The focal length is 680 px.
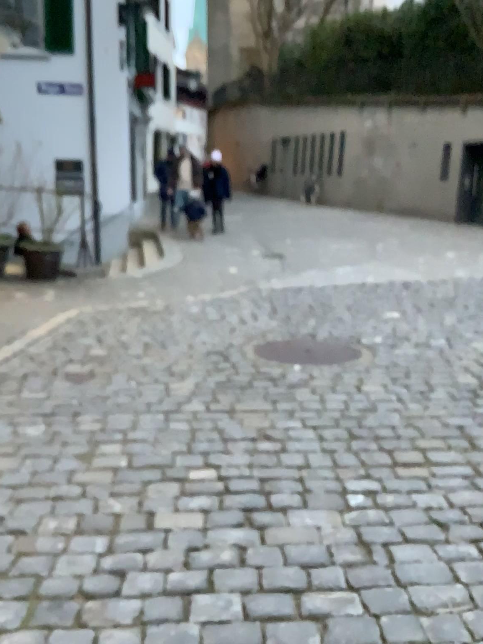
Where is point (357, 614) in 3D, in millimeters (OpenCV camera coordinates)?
(334, 843, 1970)

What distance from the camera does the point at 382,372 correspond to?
4304 millimetres

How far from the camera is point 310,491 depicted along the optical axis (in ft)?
8.92

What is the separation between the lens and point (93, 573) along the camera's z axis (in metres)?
2.17

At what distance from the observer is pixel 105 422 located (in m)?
3.42

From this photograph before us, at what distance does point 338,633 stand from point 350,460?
1.16 metres

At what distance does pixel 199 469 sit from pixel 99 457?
1.53ft

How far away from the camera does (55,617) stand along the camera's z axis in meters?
1.96

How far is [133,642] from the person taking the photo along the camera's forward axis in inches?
73.3

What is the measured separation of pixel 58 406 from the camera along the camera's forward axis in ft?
12.0

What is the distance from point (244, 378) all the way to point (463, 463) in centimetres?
156

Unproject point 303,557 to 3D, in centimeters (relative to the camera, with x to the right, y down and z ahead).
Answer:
(21, 78, 226)

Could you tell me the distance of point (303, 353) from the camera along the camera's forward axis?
473 centimetres

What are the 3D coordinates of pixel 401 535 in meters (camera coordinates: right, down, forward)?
(0.56, 0.75, 2.38)

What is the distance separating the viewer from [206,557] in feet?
7.39
